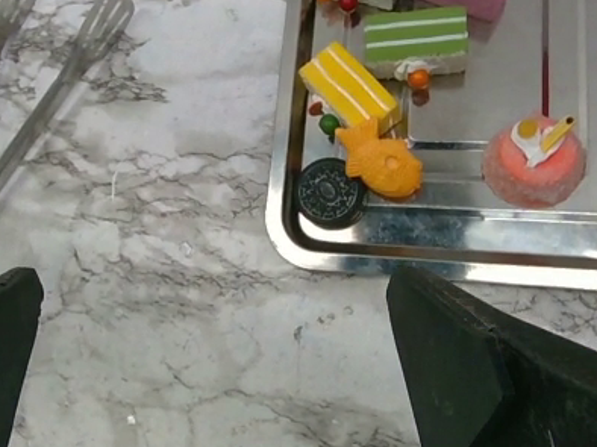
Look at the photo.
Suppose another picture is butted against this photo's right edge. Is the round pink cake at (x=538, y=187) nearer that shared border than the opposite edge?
Yes.
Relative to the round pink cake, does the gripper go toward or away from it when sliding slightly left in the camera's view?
Away from.
